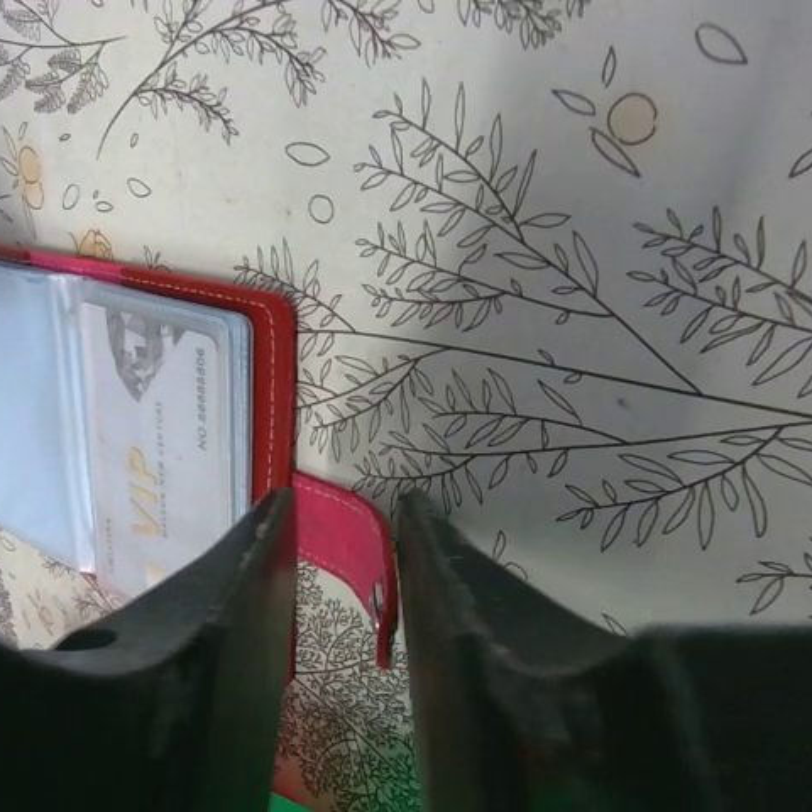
### Which way does the whitish credit card at pixel (154,345) travel if it's shoved inward, toward the photo's middle, left or right?
right

### From the camera's view, which way would the whitish credit card at pixel (154,345) have to be slid to move it toward the gripper, right or left?
right

